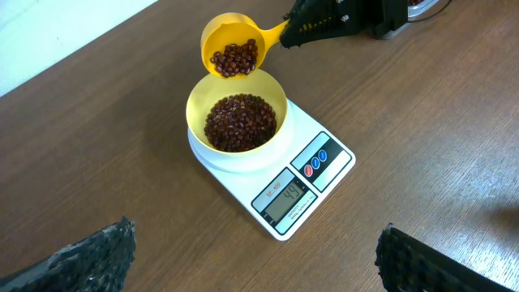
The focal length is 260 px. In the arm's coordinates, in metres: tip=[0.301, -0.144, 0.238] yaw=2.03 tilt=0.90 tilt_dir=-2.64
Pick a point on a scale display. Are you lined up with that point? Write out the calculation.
Scale display: pixel (283, 199)
Spot straight below the gripper: (270, 261)
Offset right in the image: about 0.018 m
Offset up in the image: about 0.072 m
Image right, in the arm's axes = (cos(yaw), sin(yaw)) = (cos(2.03), sin(2.03)) = (-0.443, 0.896)
Image up, in the arm's axes = (-sin(yaw), cos(yaw)) = (-0.896, -0.443)
Move = offset right * image right + offset up * image up = 0.018 * (-0.443, 0.896) + 0.072 * (-0.896, -0.443) = (-0.072, -0.016) m
New position = tip + move = (0.301, -0.144) + (-0.072, -0.016) = (0.229, -0.160) m
Distance to move = sqrt((-0.072)^2 + (-0.016)^2) = 0.074 m
Lined up (within 0.02 m)? 0.074 >= 0.02, so no
